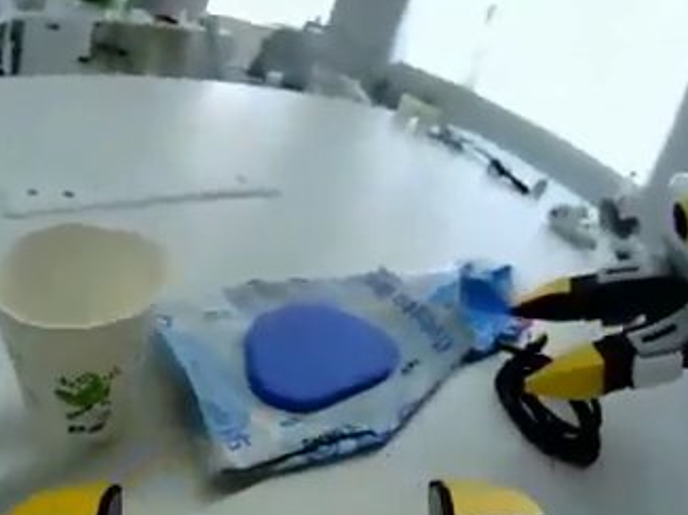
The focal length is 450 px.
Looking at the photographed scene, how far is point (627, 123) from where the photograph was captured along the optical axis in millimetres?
1902

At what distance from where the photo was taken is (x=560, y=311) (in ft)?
0.951

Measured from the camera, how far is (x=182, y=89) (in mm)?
839

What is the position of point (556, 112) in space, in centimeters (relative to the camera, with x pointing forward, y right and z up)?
(215.0, 117.2, 78.6)

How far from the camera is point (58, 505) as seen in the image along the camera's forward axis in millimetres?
71

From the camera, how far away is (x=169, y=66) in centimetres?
296.9

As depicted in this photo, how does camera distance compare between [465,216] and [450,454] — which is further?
[465,216]

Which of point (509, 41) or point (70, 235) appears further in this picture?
point (509, 41)

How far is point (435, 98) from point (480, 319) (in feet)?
8.072

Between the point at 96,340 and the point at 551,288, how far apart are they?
28.5 centimetres

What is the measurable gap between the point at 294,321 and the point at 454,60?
2.620 m

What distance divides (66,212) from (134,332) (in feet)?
0.791

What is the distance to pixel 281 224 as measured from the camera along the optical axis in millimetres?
426

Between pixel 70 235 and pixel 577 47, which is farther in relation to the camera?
pixel 577 47

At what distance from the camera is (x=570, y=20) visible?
1.974 m

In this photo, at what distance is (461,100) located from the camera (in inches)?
97.44

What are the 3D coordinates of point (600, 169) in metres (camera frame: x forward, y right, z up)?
(2.036, 1.355, 0.473)

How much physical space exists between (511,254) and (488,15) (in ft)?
7.465

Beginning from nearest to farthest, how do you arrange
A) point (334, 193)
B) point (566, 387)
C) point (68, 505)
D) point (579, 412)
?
point (68, 505), point (566, 387), point (579, 412), point (334, 193)

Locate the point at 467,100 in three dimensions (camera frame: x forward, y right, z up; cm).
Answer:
(245.6, 74.8, 91.8)

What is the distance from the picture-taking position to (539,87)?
2187mm

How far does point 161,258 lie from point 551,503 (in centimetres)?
27.0

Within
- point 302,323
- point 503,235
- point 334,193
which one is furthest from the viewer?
point 503,235
